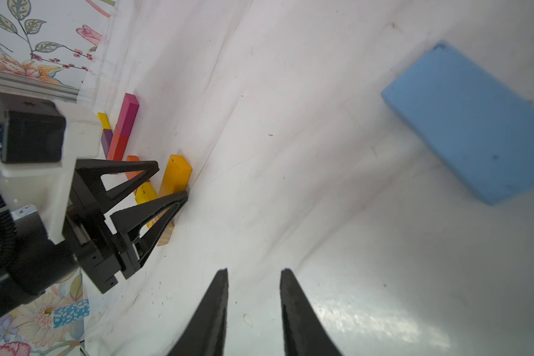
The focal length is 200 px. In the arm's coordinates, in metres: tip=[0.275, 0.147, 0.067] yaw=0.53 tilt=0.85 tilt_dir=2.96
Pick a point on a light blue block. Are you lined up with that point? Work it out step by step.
Light blue block: at (481, 127)
Where the gripper would land if lowered vertically: (308, 251)
Offset right in the picture ≈ 0.080 m
Offset up in the picture ≈ 0.065 m
Picture right, in the arm's axes = (cos(yaw), sin(yaw)) = (cos(0.53), sin(0.53)) = (0.863, 0.506)
Picture up, in the arm's axes = (-sin(yaw), cos(yaw)) = (-0.506, 0.863)
Move = offset right × picture right + offset up × picture up = 0.080 × (0.863, 0.506) + 0.065 × (-0.506, 0.863) = (0.036, 0.097) m
Goal = tip + move = (0.275, 0.147) + (0.036, 0.097) = (0.311, 0.244) m
Distance to move = √(0.036² + 0.097²) = 0.103 m
Lined up (within 0.02 m)? 0.103 ≥ 0.02, so no
